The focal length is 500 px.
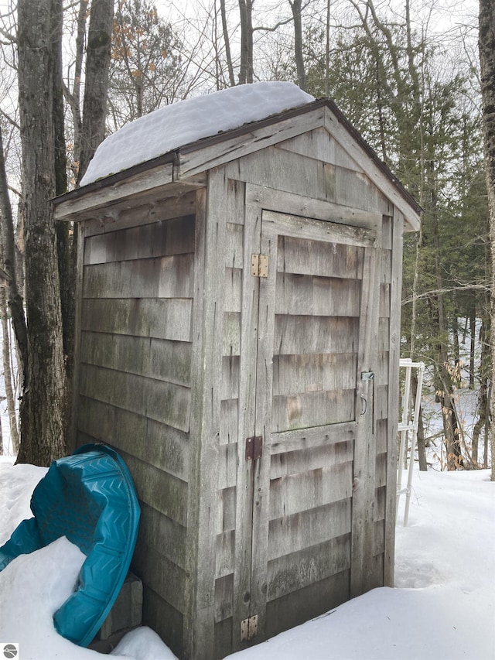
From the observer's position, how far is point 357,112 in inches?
413

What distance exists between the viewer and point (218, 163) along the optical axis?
91.6 inches

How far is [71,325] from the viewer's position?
18.0ft

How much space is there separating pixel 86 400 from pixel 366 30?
1092cm

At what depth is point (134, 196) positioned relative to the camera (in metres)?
2.73

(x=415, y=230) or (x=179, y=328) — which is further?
(x=415, y=230)

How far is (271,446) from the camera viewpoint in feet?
8.76

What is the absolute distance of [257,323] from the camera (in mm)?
2564

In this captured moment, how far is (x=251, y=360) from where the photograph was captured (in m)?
2.56

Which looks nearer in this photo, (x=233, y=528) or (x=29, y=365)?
(x=233, y=528)

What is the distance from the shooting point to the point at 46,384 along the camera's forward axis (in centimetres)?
484

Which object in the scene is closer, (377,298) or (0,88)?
(377,298)

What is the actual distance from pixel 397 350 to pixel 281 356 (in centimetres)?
104

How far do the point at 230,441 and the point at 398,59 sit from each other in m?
10.9

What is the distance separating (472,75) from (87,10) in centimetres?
764

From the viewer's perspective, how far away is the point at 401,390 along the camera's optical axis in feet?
36.9

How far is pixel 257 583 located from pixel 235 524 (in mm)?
384

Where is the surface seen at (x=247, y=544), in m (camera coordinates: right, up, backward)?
(0.00, -1.10, -2.57)

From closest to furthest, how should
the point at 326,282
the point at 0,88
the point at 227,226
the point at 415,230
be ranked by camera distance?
the point at 227,226 → the point at 326,282 → the point at 415,230 → the point at 0,88

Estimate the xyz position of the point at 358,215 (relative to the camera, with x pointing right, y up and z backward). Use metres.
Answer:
(0.68, 0.70, -3.06)

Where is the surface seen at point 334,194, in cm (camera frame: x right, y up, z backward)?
(51, 79, -293)

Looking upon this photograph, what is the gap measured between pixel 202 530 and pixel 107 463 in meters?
0.81

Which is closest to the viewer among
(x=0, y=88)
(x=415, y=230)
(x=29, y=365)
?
(x=415, y=230)
